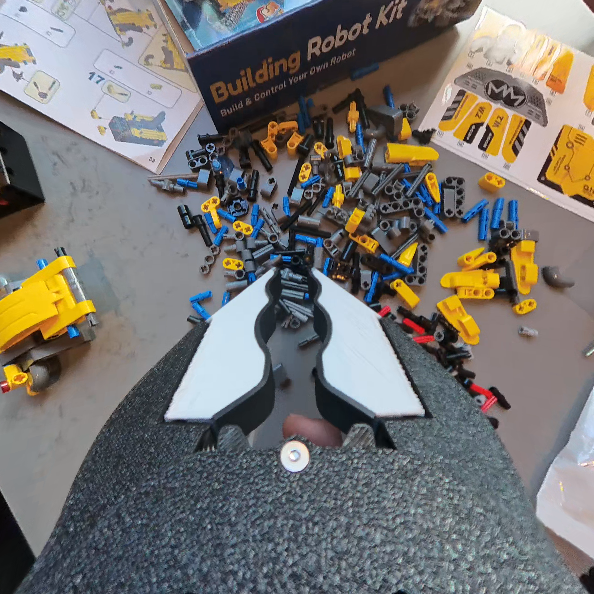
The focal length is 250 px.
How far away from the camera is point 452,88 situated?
0.201 meters

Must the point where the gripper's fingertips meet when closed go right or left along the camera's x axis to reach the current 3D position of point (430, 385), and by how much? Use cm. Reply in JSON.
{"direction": "right", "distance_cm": 3.9}

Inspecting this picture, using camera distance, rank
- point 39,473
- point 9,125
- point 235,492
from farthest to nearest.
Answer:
point 9,125 → point 39,473 → point 235,492

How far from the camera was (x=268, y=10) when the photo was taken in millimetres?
197

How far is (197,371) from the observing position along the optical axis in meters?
0.075

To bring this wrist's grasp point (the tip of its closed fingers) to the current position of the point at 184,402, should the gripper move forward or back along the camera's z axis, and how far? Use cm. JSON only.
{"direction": "back", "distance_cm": 8.7}

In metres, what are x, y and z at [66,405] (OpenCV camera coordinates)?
(-0.164, 0.077, 0.177)

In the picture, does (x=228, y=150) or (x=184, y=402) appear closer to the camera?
(x=184, y=402)

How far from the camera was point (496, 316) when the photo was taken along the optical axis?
0.604 feet

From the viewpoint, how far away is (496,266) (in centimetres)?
18.4

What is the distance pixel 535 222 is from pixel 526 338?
8.9 cm

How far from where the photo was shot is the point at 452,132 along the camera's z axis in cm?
19.8

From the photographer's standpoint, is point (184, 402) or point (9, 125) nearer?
point (184, 402)

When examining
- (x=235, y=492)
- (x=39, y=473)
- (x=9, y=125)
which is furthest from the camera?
(x=9, y=125)

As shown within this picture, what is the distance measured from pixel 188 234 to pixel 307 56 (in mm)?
145

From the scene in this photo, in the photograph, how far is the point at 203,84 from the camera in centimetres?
15.2

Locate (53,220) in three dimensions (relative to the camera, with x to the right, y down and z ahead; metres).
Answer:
(-0.186, -0.059, 0.190)

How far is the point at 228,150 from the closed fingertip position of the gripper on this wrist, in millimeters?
121

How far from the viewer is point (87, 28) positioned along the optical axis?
19.6cm

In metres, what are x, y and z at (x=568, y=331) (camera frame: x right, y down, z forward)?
(0.199, 0.025, 0.182)

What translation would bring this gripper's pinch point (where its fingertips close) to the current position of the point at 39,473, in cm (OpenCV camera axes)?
(-17.8, 13.6, 2.0)

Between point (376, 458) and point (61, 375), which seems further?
point (61, 375)

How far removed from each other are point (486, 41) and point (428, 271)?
0.200m

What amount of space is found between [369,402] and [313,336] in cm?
11.2

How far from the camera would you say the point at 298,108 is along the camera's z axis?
199 millimetres

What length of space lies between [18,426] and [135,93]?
0.263m
